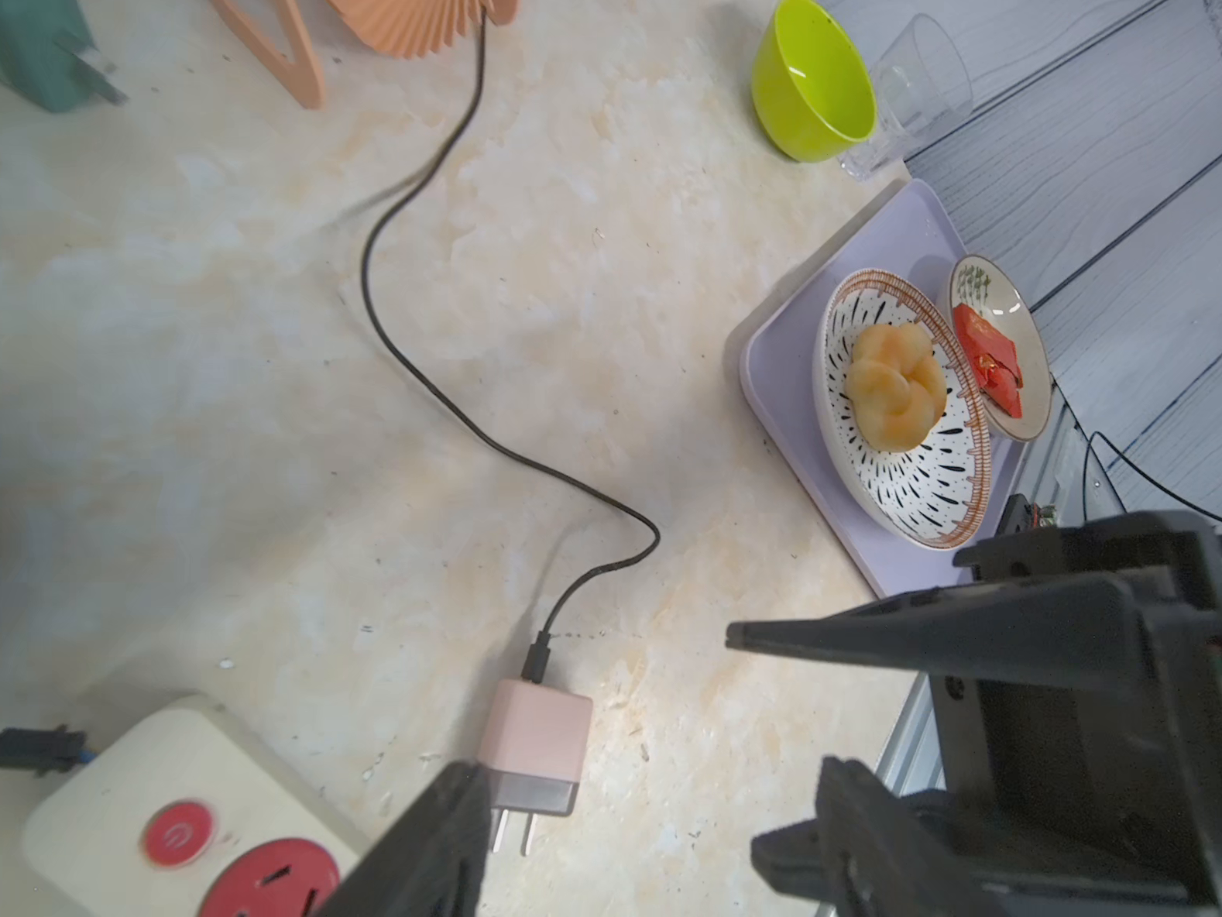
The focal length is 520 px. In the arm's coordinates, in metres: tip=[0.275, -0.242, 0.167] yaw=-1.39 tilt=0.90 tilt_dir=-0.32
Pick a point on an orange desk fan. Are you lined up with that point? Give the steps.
Orange desk fan: at (407, 21)
Going straight down, the gripper lands at: (451, 699)
Gap right in the picture ~ -0.055 m
Gap up in the picture ~ 0.262 m
Picture right, in the arm's axes = (cos(yaw), sin(yaw)) = (cos(-1.39), sin(-1.39)) = (0.180, -0.984)
Picture up, in the arm's axes = (-sin(yaw), cos(yaw)) = (0.984, 0.180)
Move = gap right * picture right + gap up * picture up = -0.055 * (0.180, -0.984) + 0.262 * (0.984, 0.180) = (0.248, 0.101) m
New position = tip + move = (0.275, -0.242) + (0.248, 0.101) = (0.523, -0.141) m
Distance to move = sqrt(0.248**2 + 0.101**2) = 0.268 m
Lined up (within 0.02 m)? 0.268 >= 0.02, so no
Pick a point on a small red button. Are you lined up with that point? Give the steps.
Small red button: at (180, 828)
Going straight down, the gripper lands at: (451, 699)
Gap right in the picture ~ -0.080 m
Gap up in the picture ~ -0.026 m
Picture right, in the arm's axes = (cos(yaw), sin(yaw)) = (cos(-1.39), sin(-1.39)) = (0.180, -0.984)
Picture up, in the arm's axes = (-sin(yaw), cos(yaw)) = (0.984, 0.180)
Move = gap right * picture right + gap up * picture up = -0.080 * (0.180, -0.984) + (-0.026) * (0.984, 0.180) = (-0.040, 0.074) m
New position = tip + move = (0.275, -0.242) + (-0.040, 0.074) = (0.235, -0.168) m
Distance to move = sqrt((-0.040)**2 + 0.074**2) = 0.084 m
Lined up (within 0.02 m)? 0.084 >= 0.02, so no
